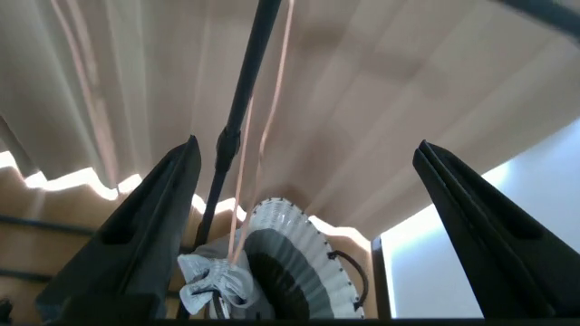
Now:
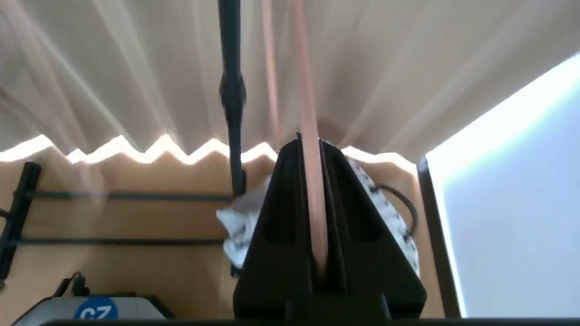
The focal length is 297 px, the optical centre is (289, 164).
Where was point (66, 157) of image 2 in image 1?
[24, 180]
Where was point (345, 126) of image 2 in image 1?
[311, 197]
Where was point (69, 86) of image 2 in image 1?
[60, 111]
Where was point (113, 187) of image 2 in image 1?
[68, 220]
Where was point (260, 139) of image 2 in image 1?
[229, 195]
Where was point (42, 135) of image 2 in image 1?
[7, 152]
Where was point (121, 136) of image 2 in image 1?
[93, 167]
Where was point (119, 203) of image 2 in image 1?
[68, 235]
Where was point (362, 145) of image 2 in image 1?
[324, 216]
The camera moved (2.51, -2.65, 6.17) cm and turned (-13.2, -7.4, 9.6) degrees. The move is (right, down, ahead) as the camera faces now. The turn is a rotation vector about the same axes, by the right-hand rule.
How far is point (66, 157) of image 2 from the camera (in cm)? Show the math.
Match in image 1: (24, 180)
Lens distortion: too large to triangulate
Depth ≈ 98.4 cm
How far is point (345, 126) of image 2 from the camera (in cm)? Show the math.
Match in image 1: (311, 197)
Lens distortion: small
Without the rotation = (311, 197) rotated by (13.2, 7.4, -9.6) degrees = (350, 121)
Shift in x = 350 − 345 = 5 px, too small to triangulate
Depth ≈ 101.1 cm
